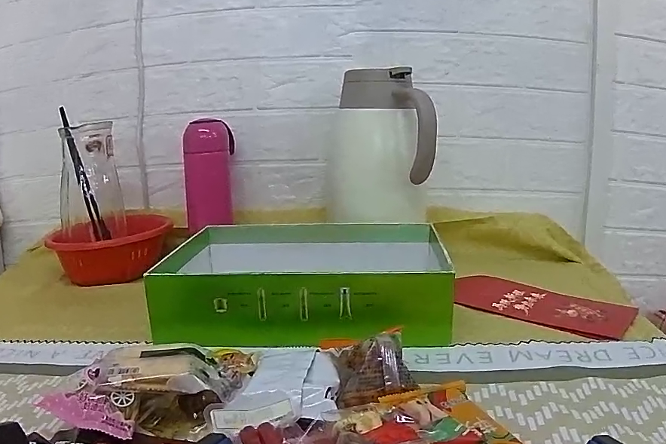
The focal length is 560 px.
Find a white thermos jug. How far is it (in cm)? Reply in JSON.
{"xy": [382, 144], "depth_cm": 64.9}
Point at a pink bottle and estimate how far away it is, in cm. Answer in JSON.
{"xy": [206, 137], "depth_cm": 66.2}
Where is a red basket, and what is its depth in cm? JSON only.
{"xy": [118, 260], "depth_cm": 62.4}
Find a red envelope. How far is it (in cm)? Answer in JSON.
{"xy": [588, 317], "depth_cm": 55.4}
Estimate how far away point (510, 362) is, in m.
0.462
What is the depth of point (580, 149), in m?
0.779
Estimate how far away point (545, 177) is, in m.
0.790
